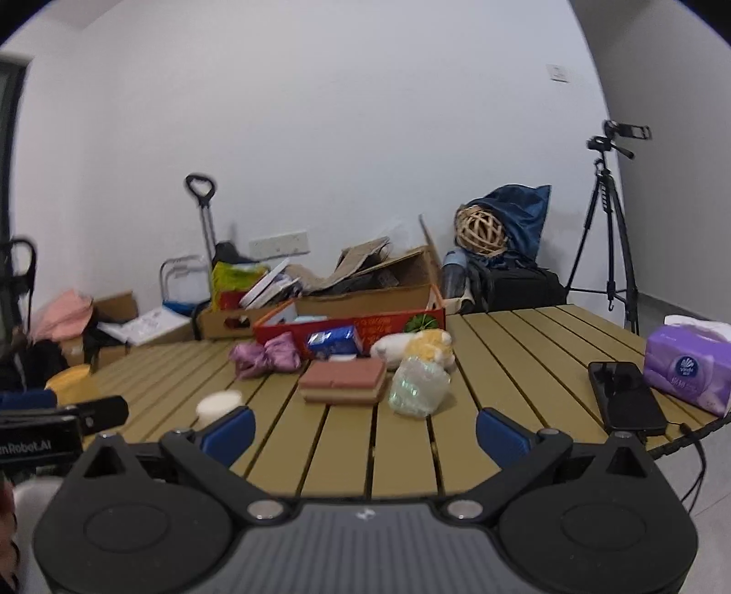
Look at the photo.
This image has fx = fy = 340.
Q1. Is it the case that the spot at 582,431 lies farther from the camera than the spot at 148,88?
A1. no

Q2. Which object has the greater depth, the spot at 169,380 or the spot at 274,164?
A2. the spot at 274,164

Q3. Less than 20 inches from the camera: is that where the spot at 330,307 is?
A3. no

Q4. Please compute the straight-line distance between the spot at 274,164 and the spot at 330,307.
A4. 32.5 inches

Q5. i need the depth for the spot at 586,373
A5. 15.2 inches

